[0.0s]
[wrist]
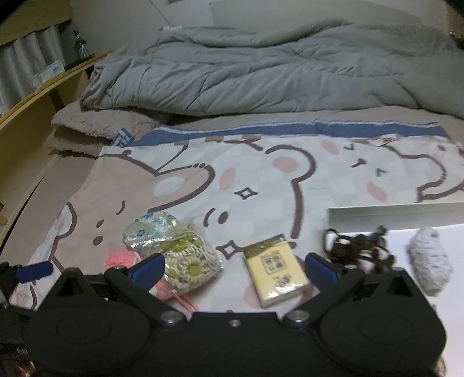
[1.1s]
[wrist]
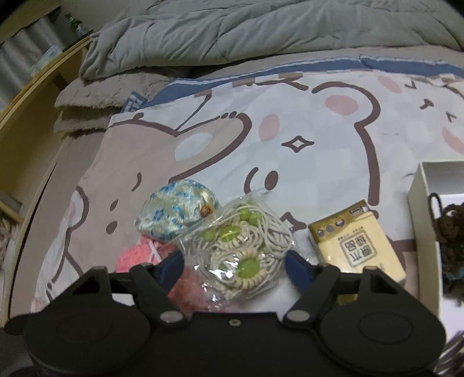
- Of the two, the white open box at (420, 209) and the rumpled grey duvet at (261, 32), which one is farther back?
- the rumpled grey duvet
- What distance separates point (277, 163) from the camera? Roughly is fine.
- 9 in
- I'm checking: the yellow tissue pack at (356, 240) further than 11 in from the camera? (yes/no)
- no
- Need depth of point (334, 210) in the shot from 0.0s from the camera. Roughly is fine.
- 9 in
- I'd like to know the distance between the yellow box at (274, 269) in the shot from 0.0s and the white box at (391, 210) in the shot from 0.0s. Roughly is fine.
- 7 in
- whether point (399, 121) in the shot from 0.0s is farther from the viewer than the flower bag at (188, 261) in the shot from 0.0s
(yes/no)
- yes
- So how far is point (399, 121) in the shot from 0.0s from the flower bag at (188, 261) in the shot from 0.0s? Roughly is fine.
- 24 in
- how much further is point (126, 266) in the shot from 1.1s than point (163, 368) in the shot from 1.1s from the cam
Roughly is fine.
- 6 in
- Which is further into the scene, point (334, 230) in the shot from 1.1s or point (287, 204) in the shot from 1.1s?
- point (287, 204) in the shot from 1.1s
